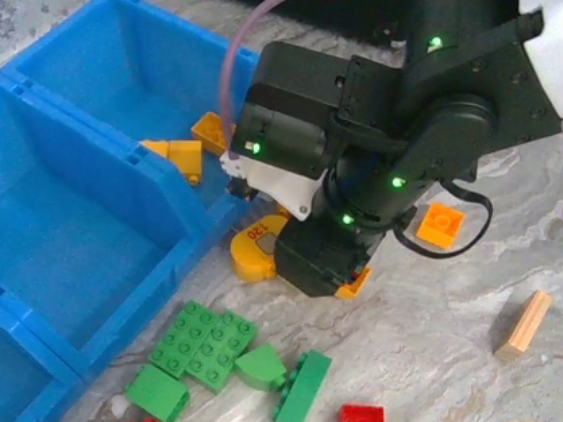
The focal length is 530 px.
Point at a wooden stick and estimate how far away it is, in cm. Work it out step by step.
Location: (517, 343)
Endpoints: (504, 360), (547, 295)
Apparent size = sqrt((547 - 504)^2 + (360 - 295)^2) = 78 px
Real size: about 6.5 cm
Depth = focal length * real size / apparent size = 530 * 6.5 / 78 = 44.2 cm
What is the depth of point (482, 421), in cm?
41.9
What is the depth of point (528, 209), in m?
0.514
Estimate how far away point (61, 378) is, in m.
0.383
